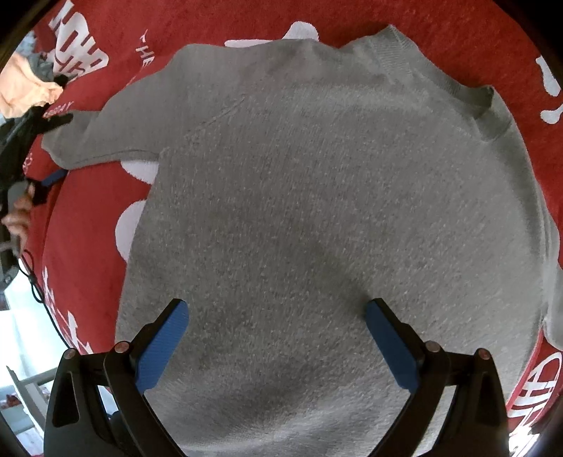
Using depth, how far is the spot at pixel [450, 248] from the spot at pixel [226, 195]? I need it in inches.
Around 5.8 in.

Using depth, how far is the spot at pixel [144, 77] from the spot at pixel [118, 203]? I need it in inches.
Around 8.2 in.

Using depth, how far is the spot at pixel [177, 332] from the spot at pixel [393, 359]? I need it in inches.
Around 4.1 in.

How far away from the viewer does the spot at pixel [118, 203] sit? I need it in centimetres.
Estimated at 16.4 cm.

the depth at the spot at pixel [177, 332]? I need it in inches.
About 3.8 in.

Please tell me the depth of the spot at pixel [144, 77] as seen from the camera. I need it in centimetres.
20.4 cm or so.

